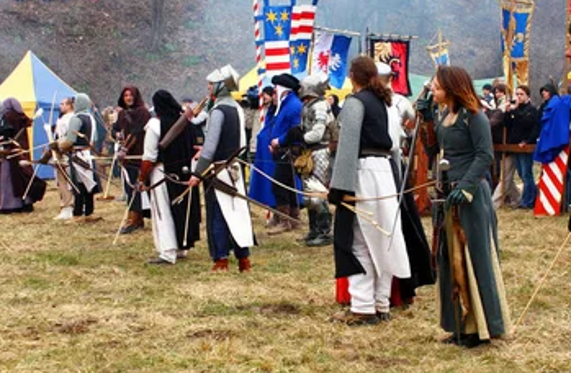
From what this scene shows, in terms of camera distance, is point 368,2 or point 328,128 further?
point 368,2

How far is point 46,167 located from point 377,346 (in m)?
13.9

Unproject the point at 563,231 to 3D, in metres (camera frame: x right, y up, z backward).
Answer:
(2.96, -0.48, -11.71)

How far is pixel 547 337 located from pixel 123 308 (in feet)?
9.65

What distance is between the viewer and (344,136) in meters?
6.94

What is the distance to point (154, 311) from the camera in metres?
7.58

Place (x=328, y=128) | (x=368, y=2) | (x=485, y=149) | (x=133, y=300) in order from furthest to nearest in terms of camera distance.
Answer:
(x=368, y=2) → (x=328, y=128) → (x=133, y=300) → (x=485, y=149)

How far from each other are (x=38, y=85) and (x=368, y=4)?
20162mm

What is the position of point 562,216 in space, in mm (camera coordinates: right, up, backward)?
(3349, -367, -13334)

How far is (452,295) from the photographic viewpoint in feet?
20.8

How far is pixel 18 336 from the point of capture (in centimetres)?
677

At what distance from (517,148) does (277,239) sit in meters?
4.28

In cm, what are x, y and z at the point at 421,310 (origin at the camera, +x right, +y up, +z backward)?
(92, -83, -745)

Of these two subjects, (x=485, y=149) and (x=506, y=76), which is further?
(x=506, y=76)

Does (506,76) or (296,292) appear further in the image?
(506,76)

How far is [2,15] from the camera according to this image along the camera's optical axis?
36.8m

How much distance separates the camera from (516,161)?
14.7 meters

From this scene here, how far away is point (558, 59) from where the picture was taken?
126ft

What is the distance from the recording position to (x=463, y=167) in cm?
641

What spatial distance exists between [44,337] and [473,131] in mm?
2862

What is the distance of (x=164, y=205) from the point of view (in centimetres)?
997

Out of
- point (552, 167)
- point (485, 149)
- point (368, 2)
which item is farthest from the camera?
point (368, 2)

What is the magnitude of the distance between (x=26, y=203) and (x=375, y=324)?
29.4 ft
